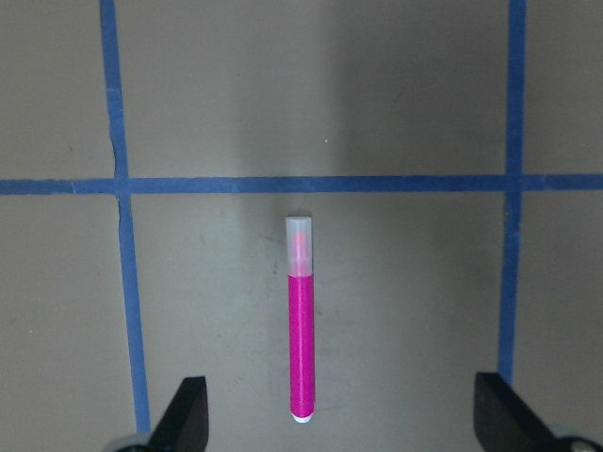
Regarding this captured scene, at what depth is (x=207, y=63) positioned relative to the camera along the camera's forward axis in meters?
0.258

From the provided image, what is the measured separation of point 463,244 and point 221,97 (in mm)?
171

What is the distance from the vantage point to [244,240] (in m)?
0.275

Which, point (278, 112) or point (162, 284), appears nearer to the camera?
point (278, 112)

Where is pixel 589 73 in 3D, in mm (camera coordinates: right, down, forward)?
(164, -89, 250)

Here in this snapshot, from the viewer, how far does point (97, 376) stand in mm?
294

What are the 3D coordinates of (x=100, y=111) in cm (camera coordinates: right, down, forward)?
(-12.3, -7.1, 26.5)

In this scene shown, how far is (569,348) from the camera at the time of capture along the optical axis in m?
0.277

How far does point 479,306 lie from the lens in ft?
0.902

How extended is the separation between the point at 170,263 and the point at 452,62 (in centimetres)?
21.0

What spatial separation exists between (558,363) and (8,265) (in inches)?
14.21

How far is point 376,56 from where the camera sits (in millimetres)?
253

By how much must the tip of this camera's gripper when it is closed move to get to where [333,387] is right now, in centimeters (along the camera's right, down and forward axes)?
(0.7, 4.8, 12.8)

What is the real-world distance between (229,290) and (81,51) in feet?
0.556

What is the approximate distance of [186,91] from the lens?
261 mm

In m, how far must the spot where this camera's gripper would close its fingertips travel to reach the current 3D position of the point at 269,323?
0.128

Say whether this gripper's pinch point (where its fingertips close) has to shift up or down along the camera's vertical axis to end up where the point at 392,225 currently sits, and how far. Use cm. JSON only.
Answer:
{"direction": "up", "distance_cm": 5.9}

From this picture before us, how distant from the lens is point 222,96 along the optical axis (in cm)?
26.0

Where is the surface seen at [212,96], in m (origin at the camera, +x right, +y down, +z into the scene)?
(-0.055, -0.078, 0.261)

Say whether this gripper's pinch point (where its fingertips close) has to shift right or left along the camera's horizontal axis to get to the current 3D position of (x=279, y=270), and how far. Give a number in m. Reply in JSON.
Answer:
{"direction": "left", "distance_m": 0.028}

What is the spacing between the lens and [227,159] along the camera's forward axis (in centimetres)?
26.7

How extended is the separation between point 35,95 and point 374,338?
0.849ft

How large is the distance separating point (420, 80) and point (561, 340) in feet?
0.608

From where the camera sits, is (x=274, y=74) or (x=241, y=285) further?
(x=241, y=285)

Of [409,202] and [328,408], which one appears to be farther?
[328,408]
